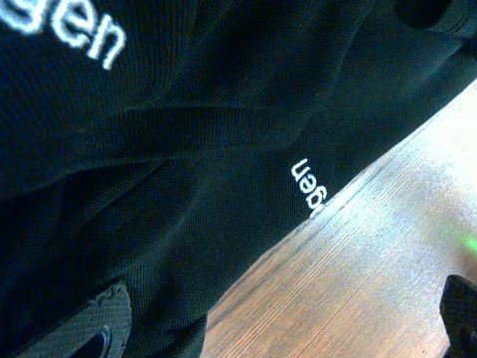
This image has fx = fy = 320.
Is the target, the black fabric seen at <133, 158>, left or right of where the fingers are?
left
How far away along the pointing direction is the black fabric seen at <133, 158> from the gripper fingertips? No need to be exact. Say it as you would aloud.
one centimetre
As seen by the hand camera, should the hand move up or down to line up on the black fabric seen at <133, 158>?
up
